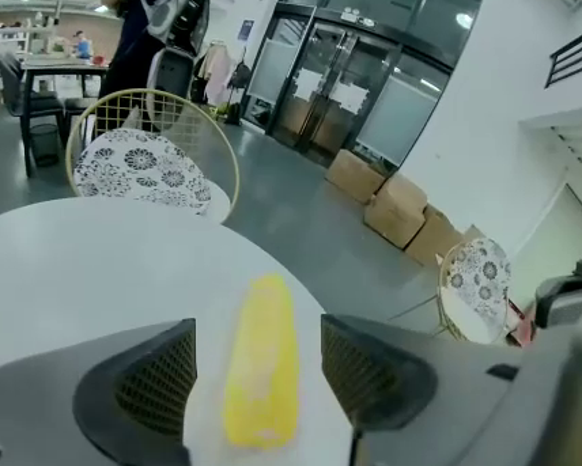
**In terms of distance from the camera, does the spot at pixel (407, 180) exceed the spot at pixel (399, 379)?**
yes

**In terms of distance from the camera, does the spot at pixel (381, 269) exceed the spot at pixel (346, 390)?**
yes

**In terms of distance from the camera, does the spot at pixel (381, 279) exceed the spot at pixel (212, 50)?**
no

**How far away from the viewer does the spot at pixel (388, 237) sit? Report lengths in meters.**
Estimated at 2.52 m.

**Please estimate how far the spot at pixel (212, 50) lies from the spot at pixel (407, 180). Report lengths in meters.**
That's roughly 4.25 m.

